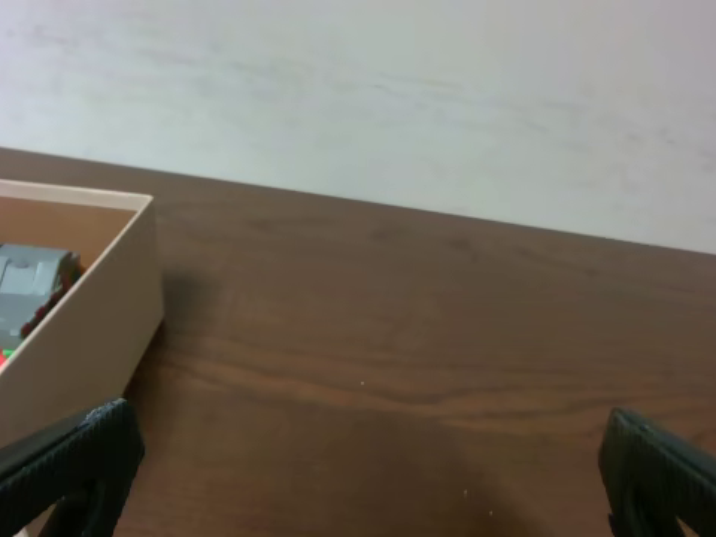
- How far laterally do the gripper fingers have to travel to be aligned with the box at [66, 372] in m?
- 0.140 m left.
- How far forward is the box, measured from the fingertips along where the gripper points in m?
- About 0.112 m.
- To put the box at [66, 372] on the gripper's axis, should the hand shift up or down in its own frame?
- Down.
